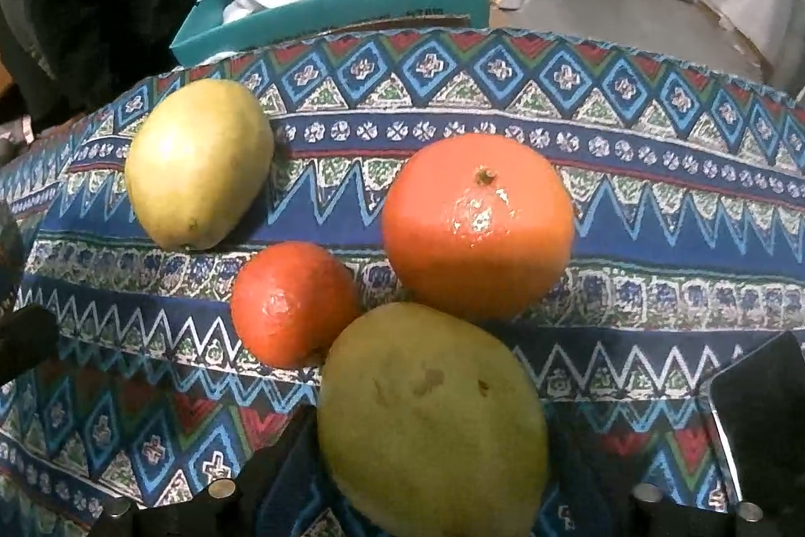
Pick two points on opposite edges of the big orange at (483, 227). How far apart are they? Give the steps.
Physical span ~ 6.5 cm
Opposite edges: (387, 191), (569, 260)
Span in pixels = sqrt((569 - 387)**2 + (260 - 191)**2) = 195 px
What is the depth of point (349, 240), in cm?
16.3
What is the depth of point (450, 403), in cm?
8.0
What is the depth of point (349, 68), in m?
0.173
